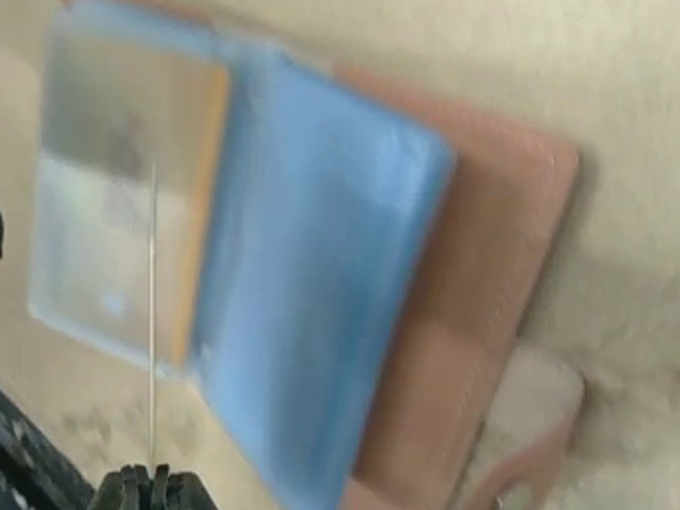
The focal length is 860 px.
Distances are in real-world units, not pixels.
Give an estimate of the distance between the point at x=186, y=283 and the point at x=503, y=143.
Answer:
About 0.092 meters.
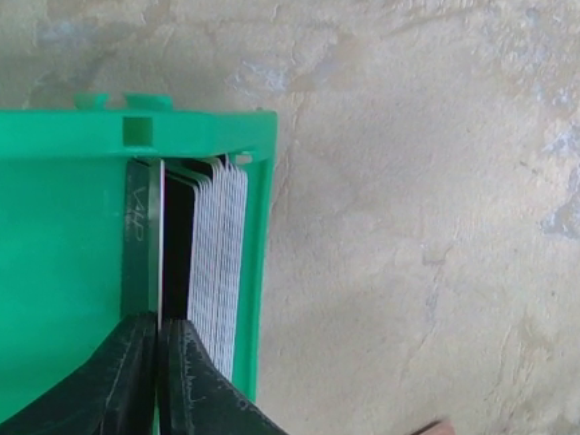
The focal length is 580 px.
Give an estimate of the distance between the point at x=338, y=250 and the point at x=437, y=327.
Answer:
About 0.070 meters.
